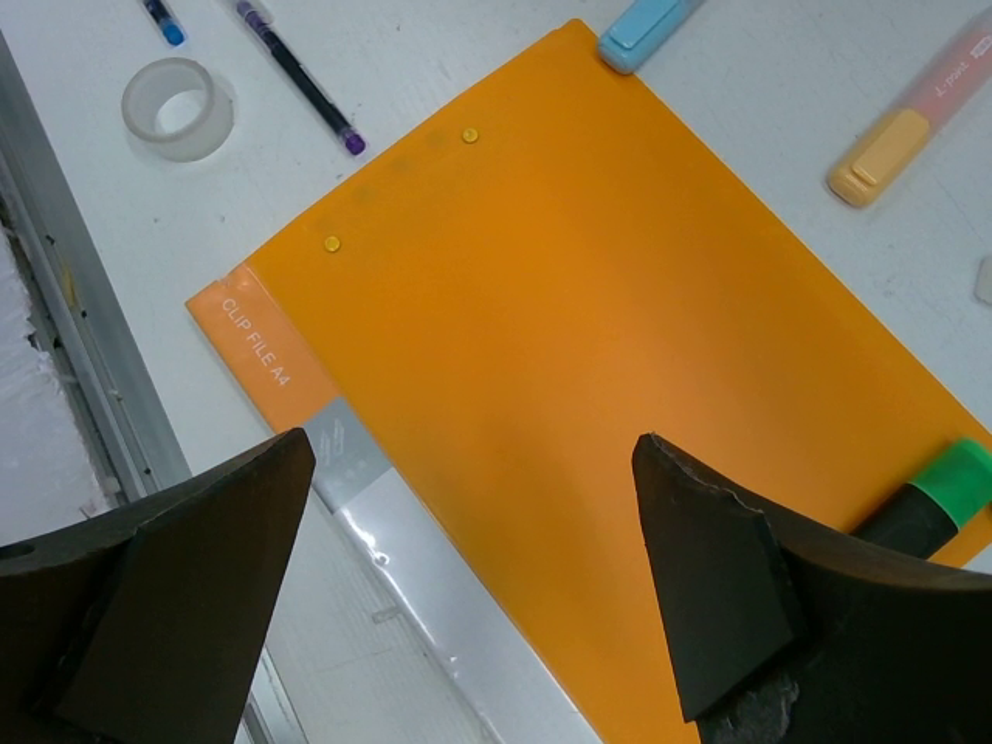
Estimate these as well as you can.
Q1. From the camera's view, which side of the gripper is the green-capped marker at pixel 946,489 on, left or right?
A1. right

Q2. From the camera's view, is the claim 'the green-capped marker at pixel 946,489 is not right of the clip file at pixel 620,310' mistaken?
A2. yes

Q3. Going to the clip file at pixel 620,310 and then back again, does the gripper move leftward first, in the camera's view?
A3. no

